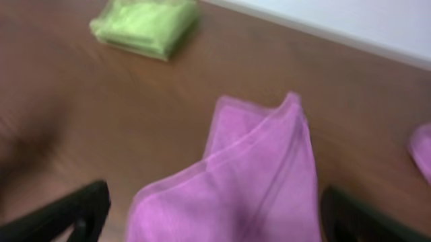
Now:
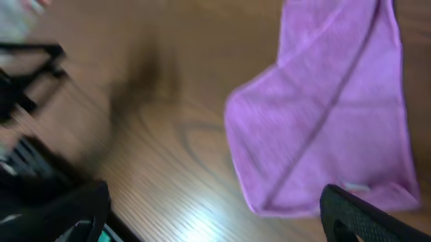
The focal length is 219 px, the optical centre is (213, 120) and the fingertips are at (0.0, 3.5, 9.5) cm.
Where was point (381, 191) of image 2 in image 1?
out of view
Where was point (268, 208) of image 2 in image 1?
out of view
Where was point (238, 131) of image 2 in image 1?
[141, 238]
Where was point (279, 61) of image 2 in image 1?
[206, 160]
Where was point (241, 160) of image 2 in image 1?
out of view
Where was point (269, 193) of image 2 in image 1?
out of view
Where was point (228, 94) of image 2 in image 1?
[140, 189]
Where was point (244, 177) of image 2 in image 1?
out of view
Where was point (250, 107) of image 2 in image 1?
[164, 211]
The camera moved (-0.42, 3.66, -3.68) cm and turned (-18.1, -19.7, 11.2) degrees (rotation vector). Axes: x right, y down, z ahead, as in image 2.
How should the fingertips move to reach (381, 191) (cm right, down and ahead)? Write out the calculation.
Same point in image 1: out of view, so can't triangulate
Depth by eye ≈ 19.5 cm
Right of the camera ≈ 15.1 cm
Down from the camera ≈ 6.5 cm
Offset = (right, down, depth) - fingertips = (15.1, 6.5, 19.5) - (0.0, 3.5, 9.5) = (15.1, 3.0, 10.0) cm
Between the fingers? no
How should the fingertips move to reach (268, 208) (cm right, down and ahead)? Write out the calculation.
Same point in image 1: out of view, so can't triangulate
Depth by eye ≈ 24.2 cm
Right of the camera = (x - centre x) * depth / focal length = (268 - 213) * 24.2 / 219 = 6.1 cm
Down from the camera = (y - centre y) * depth / focal length = (208 - 120) * 24.2 / 219 = 9.7 cm
Offset = (right, down, depth) - fingertips = (6.1, 9.7, 24.2) - (0.0, 3.5, 9.5) = (6.1, 6.2, 14.7) cm
Between the fingers? no
